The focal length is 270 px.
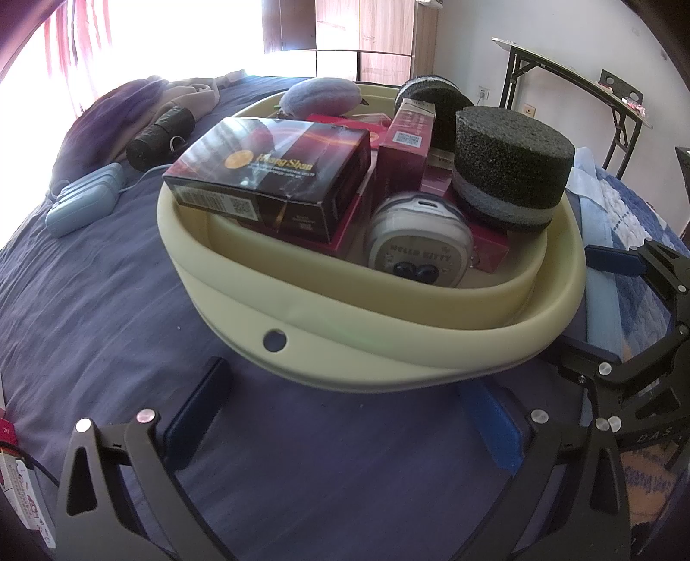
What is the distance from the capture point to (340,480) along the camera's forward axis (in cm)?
8.5

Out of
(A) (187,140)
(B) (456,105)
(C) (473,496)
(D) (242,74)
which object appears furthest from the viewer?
(D) (242,74)

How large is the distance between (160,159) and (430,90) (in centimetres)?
26.5

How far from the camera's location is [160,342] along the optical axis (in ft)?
0.39

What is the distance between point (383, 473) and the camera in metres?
0.09

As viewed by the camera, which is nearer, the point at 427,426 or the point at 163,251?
the point at 427,426

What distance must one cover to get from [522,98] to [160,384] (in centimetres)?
211.9

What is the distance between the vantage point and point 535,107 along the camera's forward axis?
112.6cm

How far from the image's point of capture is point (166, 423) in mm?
63

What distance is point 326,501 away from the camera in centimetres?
7.9

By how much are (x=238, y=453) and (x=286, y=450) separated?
0.068 feet

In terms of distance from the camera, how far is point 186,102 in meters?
0.26

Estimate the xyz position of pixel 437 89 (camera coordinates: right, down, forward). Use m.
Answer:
(0.064, -0.132, 0.135)

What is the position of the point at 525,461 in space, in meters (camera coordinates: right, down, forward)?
(0.048, 0.046, 0.047)

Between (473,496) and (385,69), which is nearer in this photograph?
(473,496)

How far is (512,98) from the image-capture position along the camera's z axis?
1.17 meters

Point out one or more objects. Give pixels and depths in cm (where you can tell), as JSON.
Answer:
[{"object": "grey band", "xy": [498, 203]}, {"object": "white Hello Kitty case", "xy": [418, 242]}, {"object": "pale yellow-green collapsible basin", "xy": [328, 345]}, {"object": "maroon carton", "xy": [406, 151], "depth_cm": 10.5}, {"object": "black roll", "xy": [160, 138], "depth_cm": 21.1}, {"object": "pale blue power strip", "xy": [82, 203]}]

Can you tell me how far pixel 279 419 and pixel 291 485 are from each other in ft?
0.10
